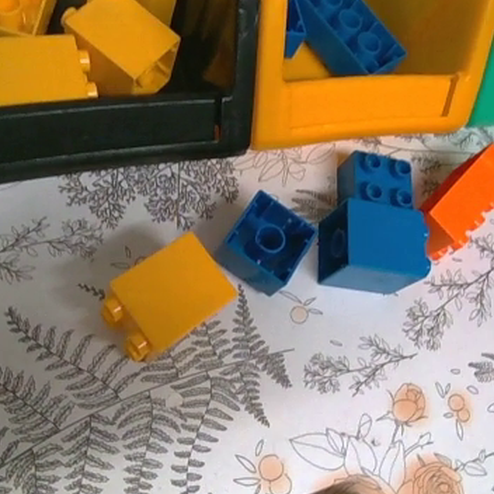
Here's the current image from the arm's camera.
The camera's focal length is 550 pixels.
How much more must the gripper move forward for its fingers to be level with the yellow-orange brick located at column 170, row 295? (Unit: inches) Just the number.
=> 4.2
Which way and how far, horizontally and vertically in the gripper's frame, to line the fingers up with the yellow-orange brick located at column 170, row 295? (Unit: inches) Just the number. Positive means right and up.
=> [-1.1, -1.3]
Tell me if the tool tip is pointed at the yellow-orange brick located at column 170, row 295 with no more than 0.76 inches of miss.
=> no
